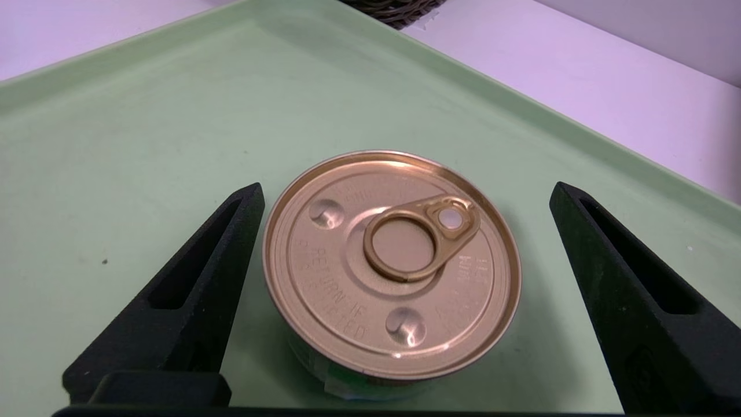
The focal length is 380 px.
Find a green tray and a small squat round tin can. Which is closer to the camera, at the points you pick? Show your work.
Green tray: at (274, 84), depth ≈ 18.8 cm
Small squat round tin can: at (392, 258), depth ≈ 9.5 cm
Depths: 9.5 < 18.8
Closer to the camera: small squat round tin can
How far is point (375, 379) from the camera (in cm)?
7.9
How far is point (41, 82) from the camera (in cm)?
15.4
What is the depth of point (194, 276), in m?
0.08
